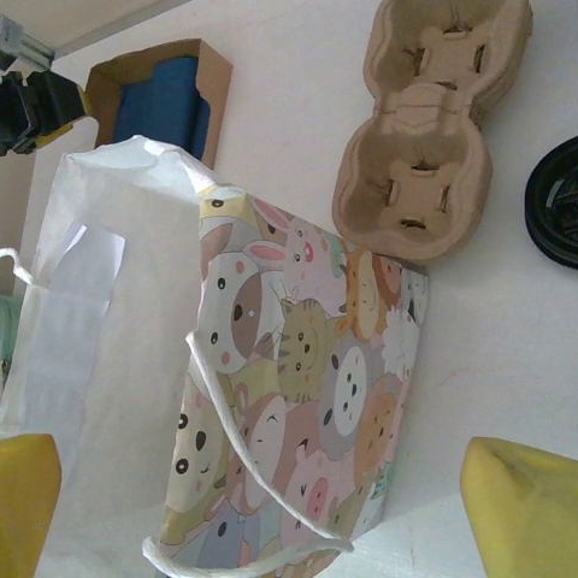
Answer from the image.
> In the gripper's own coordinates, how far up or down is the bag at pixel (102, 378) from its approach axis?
108 mm down
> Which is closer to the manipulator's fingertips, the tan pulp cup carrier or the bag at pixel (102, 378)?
the bag
